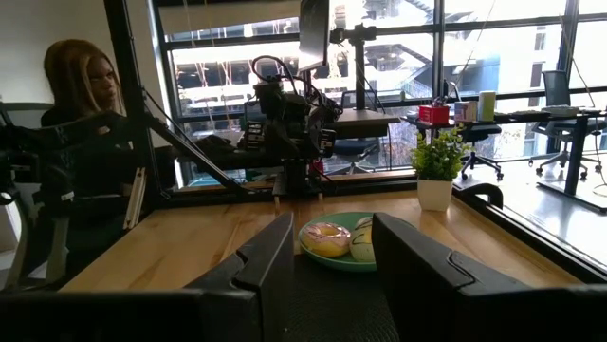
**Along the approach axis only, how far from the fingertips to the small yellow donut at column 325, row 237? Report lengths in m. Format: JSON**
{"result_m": 0.325}

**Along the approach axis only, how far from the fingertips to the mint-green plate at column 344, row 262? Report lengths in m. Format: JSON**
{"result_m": 0.268}

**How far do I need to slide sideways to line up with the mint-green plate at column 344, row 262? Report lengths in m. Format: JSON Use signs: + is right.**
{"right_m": 0.040}

